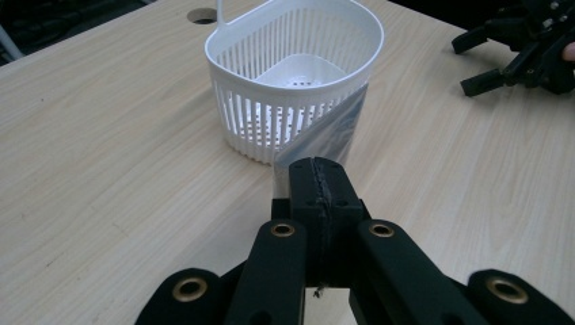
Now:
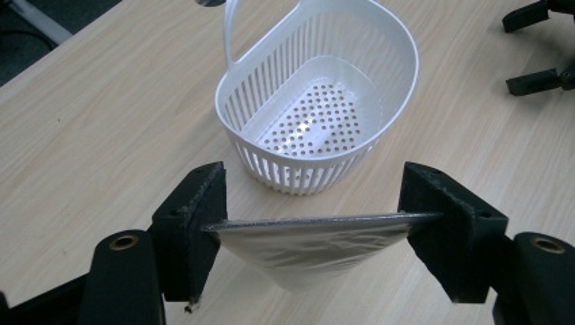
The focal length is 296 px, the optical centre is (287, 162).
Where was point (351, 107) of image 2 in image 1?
hidden
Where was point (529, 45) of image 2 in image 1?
[476, 63]
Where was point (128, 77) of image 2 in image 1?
[118, 70]
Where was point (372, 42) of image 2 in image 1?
[344, 33]
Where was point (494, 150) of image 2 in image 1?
[459, 136]
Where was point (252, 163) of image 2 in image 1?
[236, 117]
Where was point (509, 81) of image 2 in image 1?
[463, 83]
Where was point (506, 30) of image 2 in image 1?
[456, 51]
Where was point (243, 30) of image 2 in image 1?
hidden
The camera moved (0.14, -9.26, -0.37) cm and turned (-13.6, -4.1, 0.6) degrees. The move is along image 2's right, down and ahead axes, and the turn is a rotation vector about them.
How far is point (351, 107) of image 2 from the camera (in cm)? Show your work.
Same point in image 1: hidden, so can't triangulate
Depth by eye ≈ 31.3 cm
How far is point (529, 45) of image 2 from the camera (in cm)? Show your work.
Same point in image 1: (476, 63)
Lens distortion: small
Without the rotation = (476, 63) rotated by (13.6, 4.1, -0.6) degrees = (532, -35)
Shift in y = -35 - 45 = -80 px
Pixels from centre = -35 - 162 = -197 px
Depth = (focal length × move down - pixels from centre × move ahead) / shift = (296 × (-9.26) - (-197) × (-0.37)) / (-80) = (-2740.96 - 72.89) / (-80) = -2813.85 / (-80) = 35.2 cm
